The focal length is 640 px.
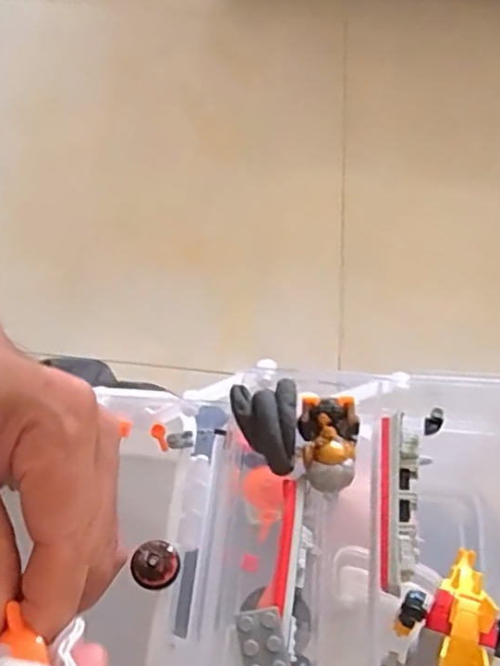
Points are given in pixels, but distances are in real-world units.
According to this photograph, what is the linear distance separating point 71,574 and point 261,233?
1183mm

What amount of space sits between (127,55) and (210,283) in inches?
18.35

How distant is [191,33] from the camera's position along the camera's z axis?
1.401 m

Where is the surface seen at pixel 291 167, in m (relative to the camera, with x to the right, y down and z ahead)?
(0.075, -0.313, 1.346)

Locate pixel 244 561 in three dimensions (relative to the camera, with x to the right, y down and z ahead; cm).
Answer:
(-0.2, 10.6, 28.9)

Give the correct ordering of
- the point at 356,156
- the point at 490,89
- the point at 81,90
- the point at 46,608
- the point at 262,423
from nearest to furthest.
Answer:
the point at 46,608 → the point at 262,423 → the point at 81,90 → the point at 490,89 → the point at 356,156

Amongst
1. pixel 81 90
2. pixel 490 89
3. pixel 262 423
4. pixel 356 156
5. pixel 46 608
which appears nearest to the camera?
pixel 46 608

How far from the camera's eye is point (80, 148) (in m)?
1.352

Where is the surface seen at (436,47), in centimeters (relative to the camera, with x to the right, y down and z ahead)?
(36.4, -55.7, 146.1)

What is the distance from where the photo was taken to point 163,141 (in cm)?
134.4

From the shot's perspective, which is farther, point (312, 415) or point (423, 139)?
point (423, 139)

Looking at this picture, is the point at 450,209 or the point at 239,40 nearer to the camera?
the point at 239,40

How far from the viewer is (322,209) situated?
133.6 centimetres

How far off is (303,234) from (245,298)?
16.6 cm

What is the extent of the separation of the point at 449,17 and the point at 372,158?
315 millimetres

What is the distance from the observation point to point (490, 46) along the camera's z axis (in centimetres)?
143.0

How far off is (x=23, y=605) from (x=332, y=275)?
3.851 ft

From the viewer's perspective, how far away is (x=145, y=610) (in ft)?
0.917

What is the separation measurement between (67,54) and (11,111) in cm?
15.7

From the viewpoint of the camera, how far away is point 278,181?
1352 mm

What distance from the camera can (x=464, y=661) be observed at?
20.2cm

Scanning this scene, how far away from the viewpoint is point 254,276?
1352 millimetres

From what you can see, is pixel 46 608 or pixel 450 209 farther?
pixel 450 209
